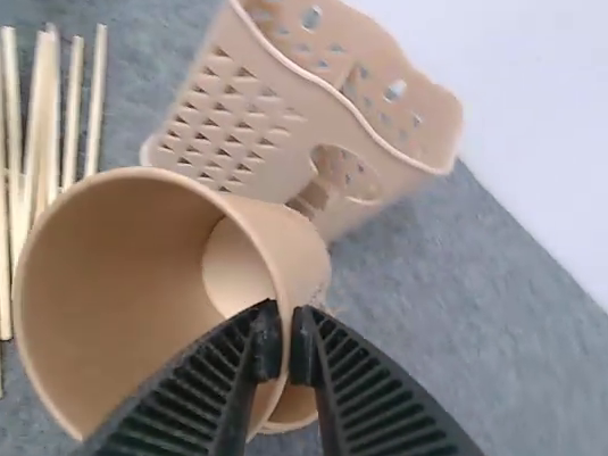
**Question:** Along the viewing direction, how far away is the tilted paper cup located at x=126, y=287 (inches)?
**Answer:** Approx. 7.2 in

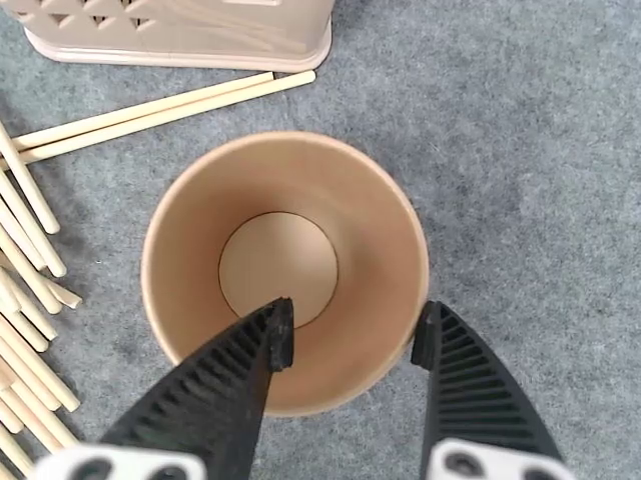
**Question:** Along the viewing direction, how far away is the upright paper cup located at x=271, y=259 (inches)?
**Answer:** Approx. 7.6 in

